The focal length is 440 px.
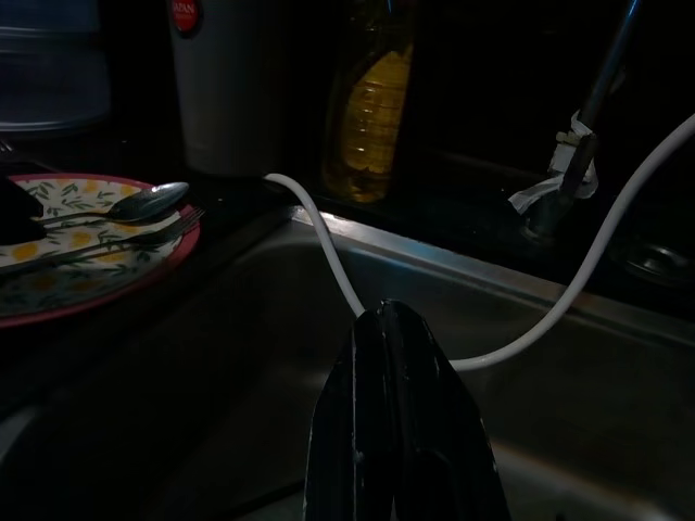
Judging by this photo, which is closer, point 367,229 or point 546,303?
point 546,303

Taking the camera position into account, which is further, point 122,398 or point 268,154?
point 268,154

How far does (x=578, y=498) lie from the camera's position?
1.397 ft

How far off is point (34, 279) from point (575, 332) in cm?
42.6

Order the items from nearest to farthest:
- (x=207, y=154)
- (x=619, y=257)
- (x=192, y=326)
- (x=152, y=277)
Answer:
(x=152, y=277) → (x=192, y=326) → (x=619, y=257) → (x=207, y=154)

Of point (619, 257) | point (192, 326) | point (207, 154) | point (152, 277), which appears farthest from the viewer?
point (207, 154)

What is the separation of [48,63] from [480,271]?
0.530 metres

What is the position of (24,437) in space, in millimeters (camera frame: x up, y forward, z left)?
(-100, 236, 172)

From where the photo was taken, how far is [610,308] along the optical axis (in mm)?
391

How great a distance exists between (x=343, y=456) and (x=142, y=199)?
352 mm

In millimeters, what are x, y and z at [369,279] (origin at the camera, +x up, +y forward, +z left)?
(-28, 455, -25)

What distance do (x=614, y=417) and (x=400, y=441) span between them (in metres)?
0.440

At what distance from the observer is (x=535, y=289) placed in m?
0.410

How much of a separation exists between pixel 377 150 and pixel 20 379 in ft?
1.168

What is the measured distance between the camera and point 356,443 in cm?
6.6

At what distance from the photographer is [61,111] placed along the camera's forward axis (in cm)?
52.9

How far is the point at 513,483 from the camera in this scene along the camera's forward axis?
17.38 inches

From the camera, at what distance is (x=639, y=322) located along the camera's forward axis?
384 millimetres

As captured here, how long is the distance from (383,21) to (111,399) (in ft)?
1.262

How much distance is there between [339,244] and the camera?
457mm

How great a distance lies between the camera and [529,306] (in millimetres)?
409

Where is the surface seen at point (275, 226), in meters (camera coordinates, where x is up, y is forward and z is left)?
(0.027, 0.465, 0.073)
